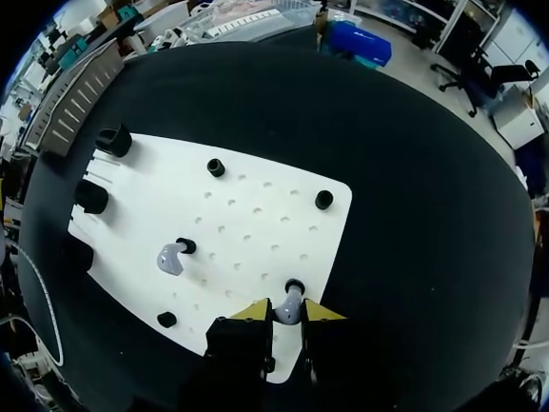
> Checking: how far is the spot at pixel (138, 147) from my camera right now? Round it.
Roughly 17 cm.
> Which is nearer in depth, the spot at pixel (356, 141) or the spot at pixel (414, 296)?
The spot at pixel (414, 296) is closest.
> From the camera, how far is the spot at pixel (275, 210)? Round it.
Maybe 14 cm.
